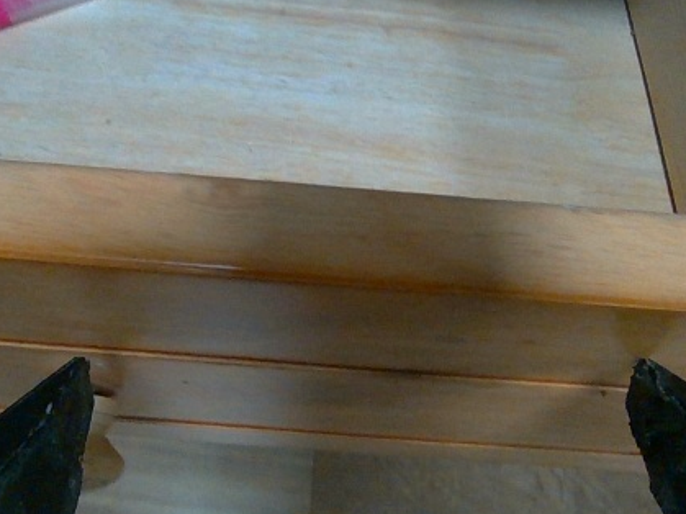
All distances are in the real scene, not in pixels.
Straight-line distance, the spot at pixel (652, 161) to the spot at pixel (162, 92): 165 millimeters.
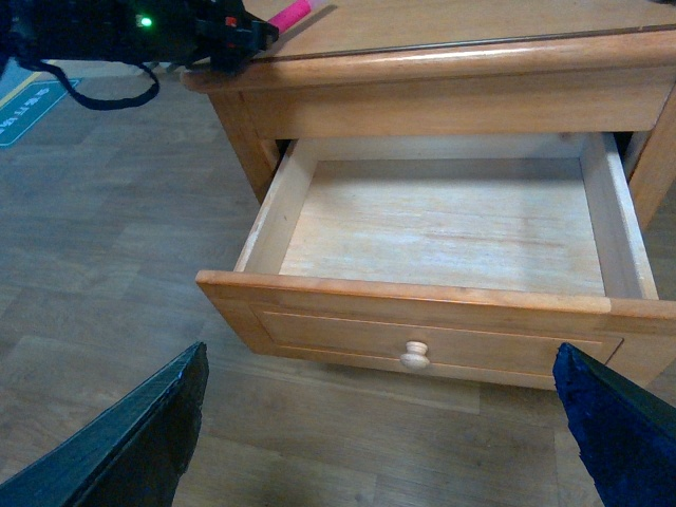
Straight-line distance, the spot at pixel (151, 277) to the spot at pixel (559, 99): 860 millimeters.
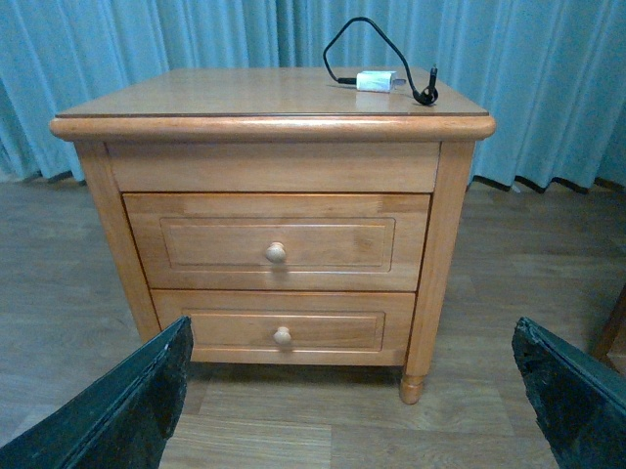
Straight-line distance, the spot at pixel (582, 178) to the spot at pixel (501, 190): 283 millimeters.
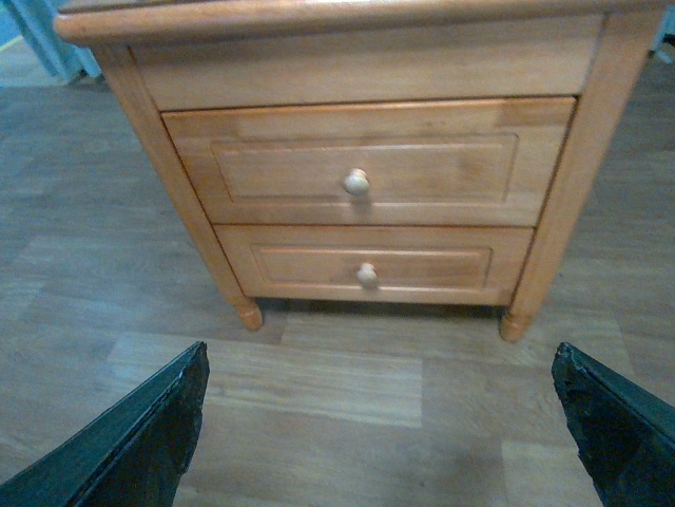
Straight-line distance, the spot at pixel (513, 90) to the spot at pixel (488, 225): 158 millimeters.
